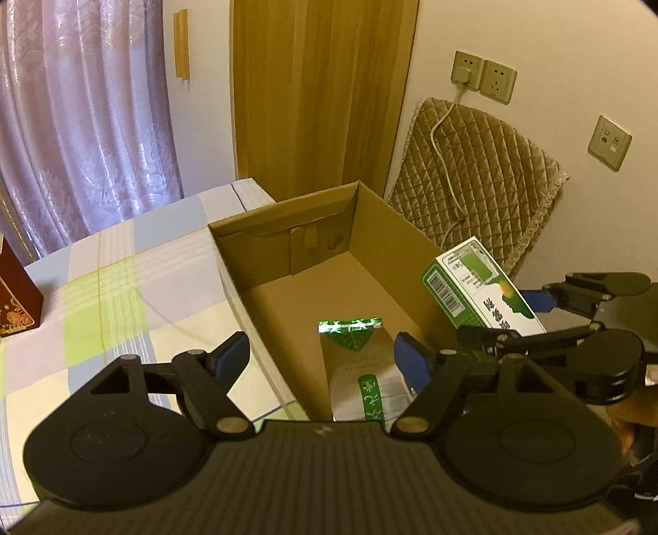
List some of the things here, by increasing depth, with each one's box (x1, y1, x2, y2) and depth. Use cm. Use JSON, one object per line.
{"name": "silver green pouch", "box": [318, 318, 412, 431], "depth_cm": 28.2}
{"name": "open cardboard box", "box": [209, 183, 455, 420], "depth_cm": 43.5}
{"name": "wall power socket", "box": [480, 60, 517, 104], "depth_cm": 52.8}
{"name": "wall power socket", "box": [451, 51, 484, 91], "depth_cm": 55.1}
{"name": "beige quilted chair cover", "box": [389, 98, 568, 277], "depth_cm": 57.3}
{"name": "white power plug", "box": [453, 66, 472, 84], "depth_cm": 58.3}
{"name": "wooden door", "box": [232, 0, 419, 200], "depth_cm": 60.0}

